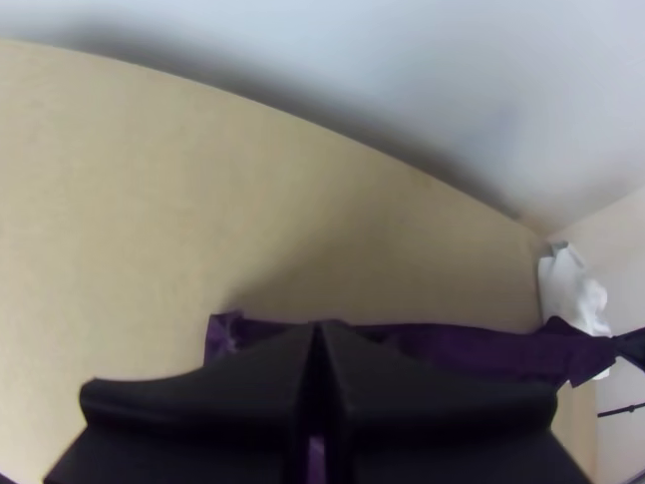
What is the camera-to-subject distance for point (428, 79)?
1.678ft

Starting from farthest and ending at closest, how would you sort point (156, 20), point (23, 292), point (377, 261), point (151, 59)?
point (151, 59)
point (156, 20)
point (377, 261)
point (23, 292)

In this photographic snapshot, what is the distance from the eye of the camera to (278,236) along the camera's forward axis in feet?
0.918

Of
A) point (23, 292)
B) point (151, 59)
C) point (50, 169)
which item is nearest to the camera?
point (23, 292)

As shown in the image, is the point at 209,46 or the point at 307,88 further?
the point at 307,88

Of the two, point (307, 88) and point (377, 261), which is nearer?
point (377, 261)

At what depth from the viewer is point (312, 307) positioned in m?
0.270

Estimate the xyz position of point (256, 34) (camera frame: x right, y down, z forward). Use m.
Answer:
(-0.097, -0.310, 0.441)

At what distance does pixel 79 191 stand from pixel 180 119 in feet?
0.368

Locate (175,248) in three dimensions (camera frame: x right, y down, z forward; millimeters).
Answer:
(-104, 5, 229)

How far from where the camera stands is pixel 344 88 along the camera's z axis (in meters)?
0.539

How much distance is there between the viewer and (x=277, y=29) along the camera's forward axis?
1.427 feet

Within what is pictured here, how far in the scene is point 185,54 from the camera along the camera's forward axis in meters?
0.459

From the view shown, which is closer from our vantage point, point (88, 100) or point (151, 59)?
point (88, 100)

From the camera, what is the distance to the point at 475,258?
430 mm

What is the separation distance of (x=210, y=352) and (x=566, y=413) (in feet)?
2.035

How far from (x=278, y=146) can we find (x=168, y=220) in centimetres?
13.4

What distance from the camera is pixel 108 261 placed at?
0.198 m

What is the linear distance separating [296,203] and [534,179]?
739 mm

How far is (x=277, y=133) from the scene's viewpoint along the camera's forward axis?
325mm

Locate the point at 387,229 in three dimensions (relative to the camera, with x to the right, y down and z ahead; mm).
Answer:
(68, -14, 354)

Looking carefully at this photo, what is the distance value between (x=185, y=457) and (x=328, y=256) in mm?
265

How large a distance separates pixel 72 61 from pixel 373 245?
1.155ft
